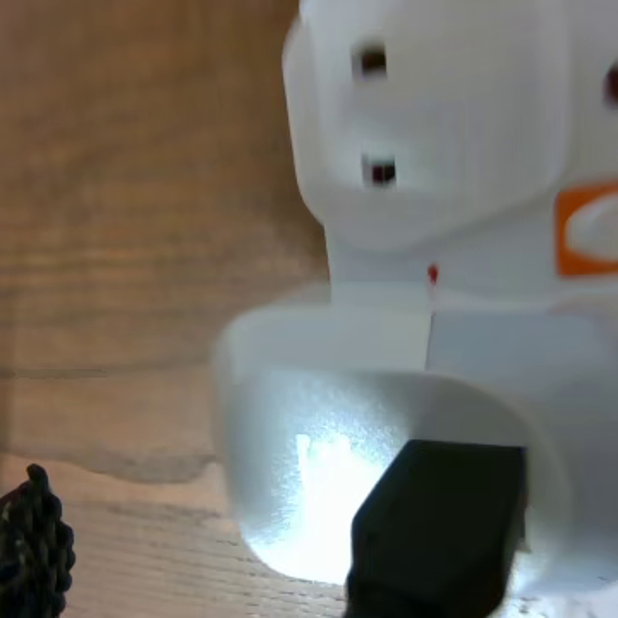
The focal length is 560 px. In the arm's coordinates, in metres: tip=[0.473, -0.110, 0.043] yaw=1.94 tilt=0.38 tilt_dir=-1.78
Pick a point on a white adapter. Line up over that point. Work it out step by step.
White adapter: at (495, 114)
Where the gripper would land: (319, 511)
Gap right in the image ≈ 0.023 m
Gap up in the image ≈ 0.066 m
Image right, in the arm's axes = (cos(yaw), sin(yaw)) = (cos(1.94), sin(1.94)) = (-0.361, 0.933)
Image up, in the arm's axes = (-sin(yaw), cos(yaw)) = (-0.933, -0.361)
Move = gap right × image right + gap up × image up = 0.023 × (-0.361, 0.933) + 0.066 × (-0.933, -0.361) = (-0.070, -0.002) m
Target = tip + move = (0.473, -0.110) + (-0.070, -0.002) = (0.403, -0.112) m
Length of the move = √((-0.070)² + (-0.002)²) = 0.070 m
Lined up to begin with (within 0.02 m)? 0.070 ≥ 0.02, so no
